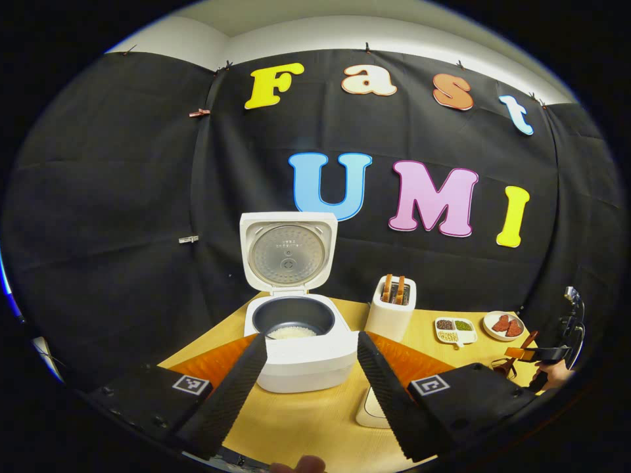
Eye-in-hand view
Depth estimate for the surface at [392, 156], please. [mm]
706 mm

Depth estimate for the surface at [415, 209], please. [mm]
715 mm

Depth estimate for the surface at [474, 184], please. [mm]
599 mm

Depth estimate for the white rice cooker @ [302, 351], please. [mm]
320 mm

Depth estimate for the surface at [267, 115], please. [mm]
769 mm

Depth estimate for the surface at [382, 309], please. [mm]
517 mm

